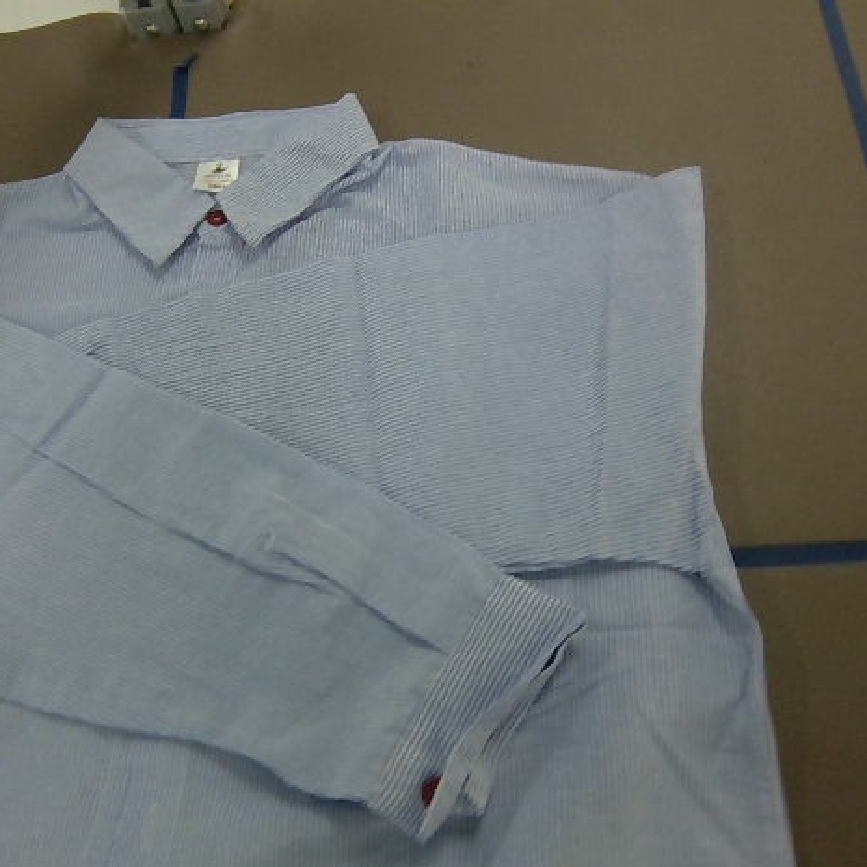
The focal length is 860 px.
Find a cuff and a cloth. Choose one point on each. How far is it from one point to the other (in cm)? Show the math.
Cuff: at (438, 776), depth ≈ 34.8 cm
Cloth: at (227, 506), depth ≈ 42.2 cm
Difference across the image ≈ 14.4 cm
Depth difference = 42.2 − 34.8 = 7.4 cm
Distance = √(difference across the image² + depth difference²) = √(14.4² + 7.4²) = 16.2 cm
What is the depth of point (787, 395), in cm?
41.4
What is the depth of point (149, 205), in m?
0.51
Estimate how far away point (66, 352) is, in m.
0.47
